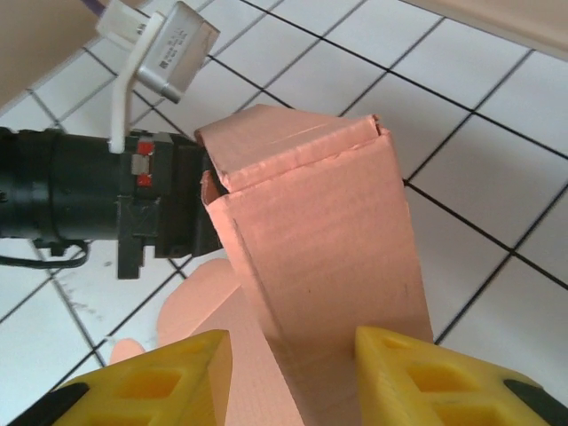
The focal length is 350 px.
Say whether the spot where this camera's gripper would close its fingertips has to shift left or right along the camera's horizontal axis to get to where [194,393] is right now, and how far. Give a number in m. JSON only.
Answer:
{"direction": "left", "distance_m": 0.018}

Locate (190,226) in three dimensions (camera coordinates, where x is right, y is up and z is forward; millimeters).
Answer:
(-51, -6, 193)

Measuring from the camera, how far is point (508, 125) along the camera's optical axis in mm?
317

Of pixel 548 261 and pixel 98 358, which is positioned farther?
pixel 98 358

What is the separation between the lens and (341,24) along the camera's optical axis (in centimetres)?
42.5

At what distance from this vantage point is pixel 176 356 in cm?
7.5

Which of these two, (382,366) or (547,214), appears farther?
(547,214)

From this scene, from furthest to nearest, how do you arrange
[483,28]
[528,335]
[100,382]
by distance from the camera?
[483,28], [528,335], [100,382]

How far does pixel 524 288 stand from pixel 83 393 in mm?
291

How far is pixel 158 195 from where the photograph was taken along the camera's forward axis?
0.162m

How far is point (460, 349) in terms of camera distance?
0.820 feet

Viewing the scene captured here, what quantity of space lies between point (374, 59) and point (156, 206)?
327 mm

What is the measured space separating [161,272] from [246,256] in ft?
0.906

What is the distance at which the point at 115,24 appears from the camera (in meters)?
0.176

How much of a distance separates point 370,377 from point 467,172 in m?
0.281

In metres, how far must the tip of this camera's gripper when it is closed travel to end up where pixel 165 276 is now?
0.260

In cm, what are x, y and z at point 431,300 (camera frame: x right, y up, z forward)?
(11.4, -6.4, 26.8)

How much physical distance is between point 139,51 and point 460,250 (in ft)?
0.856

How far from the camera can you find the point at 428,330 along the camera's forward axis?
98 millimetres

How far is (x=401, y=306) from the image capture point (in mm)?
93

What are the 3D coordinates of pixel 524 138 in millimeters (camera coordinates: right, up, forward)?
(214, 69, 309)

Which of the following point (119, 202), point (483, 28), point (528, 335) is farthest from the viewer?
point (483, 28)

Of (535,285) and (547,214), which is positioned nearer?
(535,285)

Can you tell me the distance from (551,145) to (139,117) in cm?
43.4

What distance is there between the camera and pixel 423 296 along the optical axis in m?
0.094

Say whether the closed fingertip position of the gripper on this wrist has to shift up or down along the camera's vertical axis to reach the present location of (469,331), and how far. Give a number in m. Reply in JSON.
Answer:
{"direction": "down", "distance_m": 0.049}

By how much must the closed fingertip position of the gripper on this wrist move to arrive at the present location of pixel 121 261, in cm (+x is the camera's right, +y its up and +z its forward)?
(-7.7, 1.4, 6.7)
